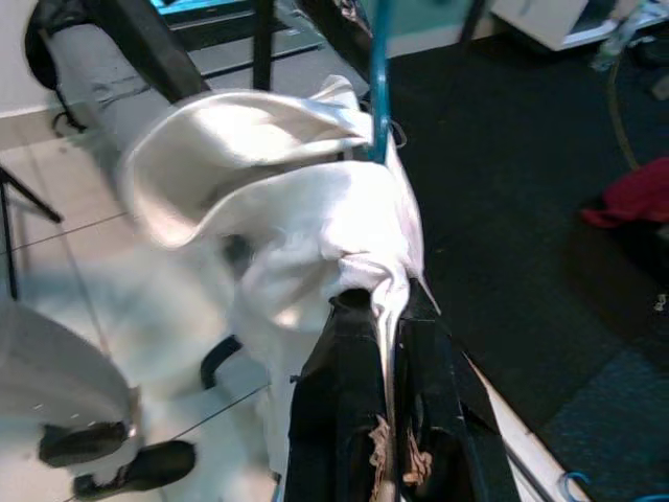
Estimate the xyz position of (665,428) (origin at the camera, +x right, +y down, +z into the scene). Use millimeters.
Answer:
(700, 386, 890)

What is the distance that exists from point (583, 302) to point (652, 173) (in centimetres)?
38.6

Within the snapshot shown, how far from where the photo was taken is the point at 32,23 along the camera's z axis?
2.858ft

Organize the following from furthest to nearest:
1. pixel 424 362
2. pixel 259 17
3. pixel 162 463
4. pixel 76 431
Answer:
pixel 162 463 > pixel 76 431 > pixel 259 17 > pixel 424 362

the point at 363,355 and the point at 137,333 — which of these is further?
the point at 137,333

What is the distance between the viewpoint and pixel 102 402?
0.42 metres

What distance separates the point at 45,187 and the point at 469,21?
105.9 cm

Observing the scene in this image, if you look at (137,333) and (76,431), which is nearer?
(76,431)

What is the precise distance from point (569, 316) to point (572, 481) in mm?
366

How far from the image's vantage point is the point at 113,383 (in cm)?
44.2

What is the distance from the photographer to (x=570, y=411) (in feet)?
2.92

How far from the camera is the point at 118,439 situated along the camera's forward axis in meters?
0.45

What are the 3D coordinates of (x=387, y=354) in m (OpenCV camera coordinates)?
(0.009, 0.020, 0.076)

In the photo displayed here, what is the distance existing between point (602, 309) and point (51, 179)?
1431 mm

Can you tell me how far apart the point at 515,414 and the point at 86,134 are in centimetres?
130.1

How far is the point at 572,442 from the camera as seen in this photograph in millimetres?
855

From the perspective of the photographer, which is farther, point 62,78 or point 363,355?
point 62,78

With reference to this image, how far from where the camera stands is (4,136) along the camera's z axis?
1.10m

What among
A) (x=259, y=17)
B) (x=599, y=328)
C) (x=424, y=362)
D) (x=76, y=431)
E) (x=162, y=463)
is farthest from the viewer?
(x=599, y=328)

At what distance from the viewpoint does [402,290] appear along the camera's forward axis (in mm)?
85

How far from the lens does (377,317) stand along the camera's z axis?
7.8cm

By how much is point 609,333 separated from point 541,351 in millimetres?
194

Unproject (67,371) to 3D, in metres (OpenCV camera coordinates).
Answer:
(-0.233, 0.110, 0.365)
